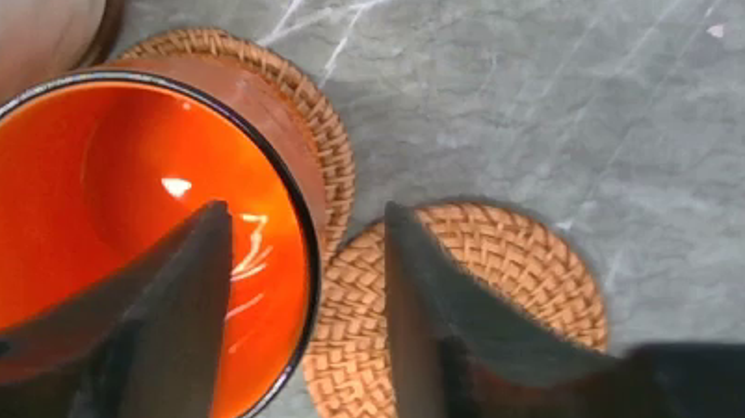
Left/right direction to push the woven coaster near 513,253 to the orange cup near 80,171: left.
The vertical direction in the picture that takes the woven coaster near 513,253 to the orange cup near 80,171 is up.
